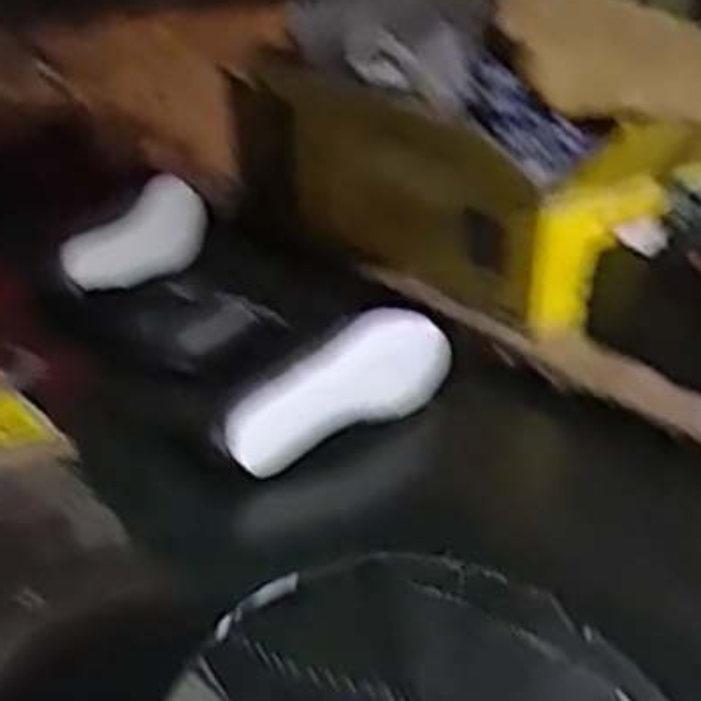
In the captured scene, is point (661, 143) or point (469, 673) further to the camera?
point (661, 143)

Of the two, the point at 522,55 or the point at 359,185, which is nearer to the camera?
the point at 522,55

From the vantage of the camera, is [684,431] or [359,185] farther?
[359,185]

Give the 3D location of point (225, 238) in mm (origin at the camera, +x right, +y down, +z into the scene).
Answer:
(-155, -136, 1344)

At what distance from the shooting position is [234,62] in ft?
4.204

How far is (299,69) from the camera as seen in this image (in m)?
1.308

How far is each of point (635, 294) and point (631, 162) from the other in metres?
0.124

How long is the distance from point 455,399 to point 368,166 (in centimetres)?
30.8

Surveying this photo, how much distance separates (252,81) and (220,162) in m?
0.104

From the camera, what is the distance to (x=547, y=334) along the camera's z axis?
1.077 metres

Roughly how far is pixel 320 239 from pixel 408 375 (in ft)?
1.518

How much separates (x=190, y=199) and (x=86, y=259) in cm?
14.3

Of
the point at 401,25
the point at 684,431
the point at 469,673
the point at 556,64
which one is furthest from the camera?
the point at 401,25

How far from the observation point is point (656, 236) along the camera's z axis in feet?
3.426

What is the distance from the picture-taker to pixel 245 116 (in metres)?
1.341

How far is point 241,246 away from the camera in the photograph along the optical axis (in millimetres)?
1350

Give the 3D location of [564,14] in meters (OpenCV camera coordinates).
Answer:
(0.200, -0.313, 1.074)

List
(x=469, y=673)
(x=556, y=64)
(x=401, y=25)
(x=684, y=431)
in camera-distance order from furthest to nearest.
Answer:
(x=401, y=25)
(x=556, y=64)
(x=684, y=431)
(x=469, y=673)

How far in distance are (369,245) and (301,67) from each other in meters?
0.219

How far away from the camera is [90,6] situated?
1.372 meters

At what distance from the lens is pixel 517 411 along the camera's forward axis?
1051mm

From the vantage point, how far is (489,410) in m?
1.061

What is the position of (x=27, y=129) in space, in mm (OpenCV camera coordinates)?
(-353, -239, 1191)
